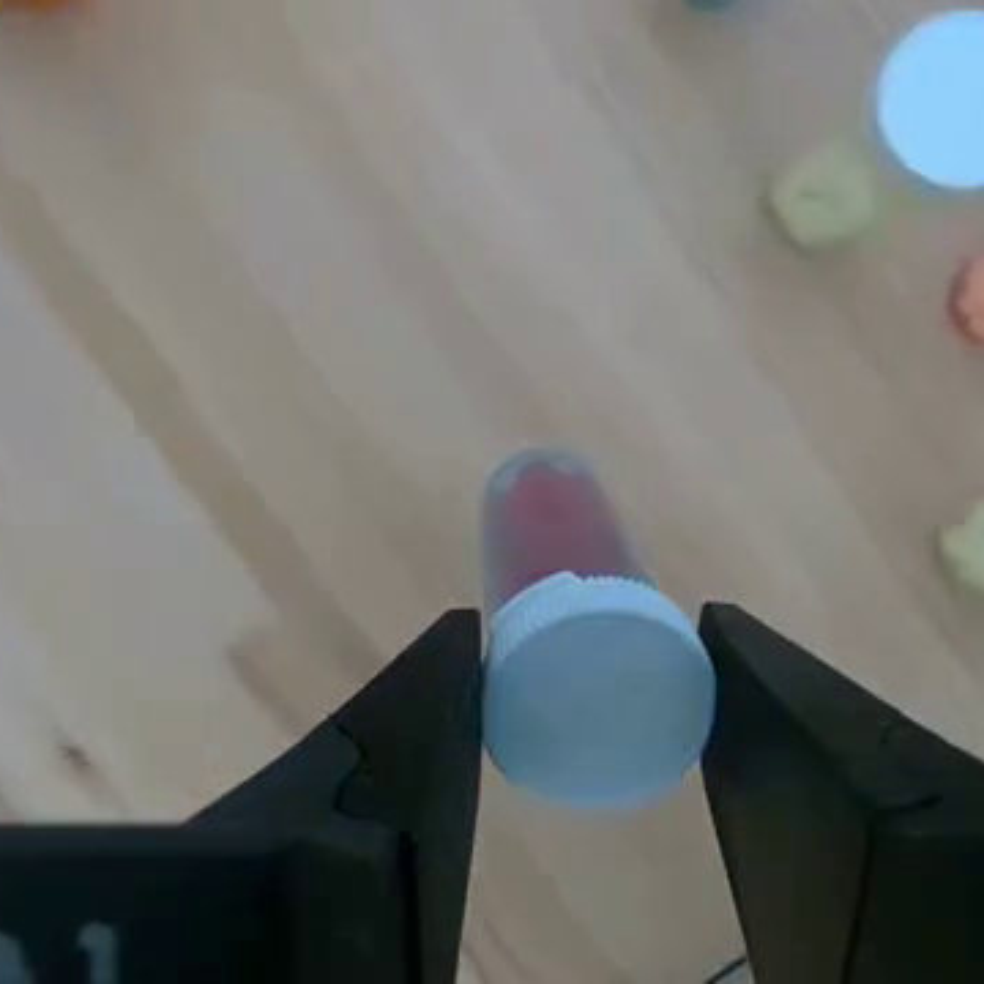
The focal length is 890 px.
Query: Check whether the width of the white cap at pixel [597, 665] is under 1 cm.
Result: no
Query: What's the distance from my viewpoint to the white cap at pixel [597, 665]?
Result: 91 mm
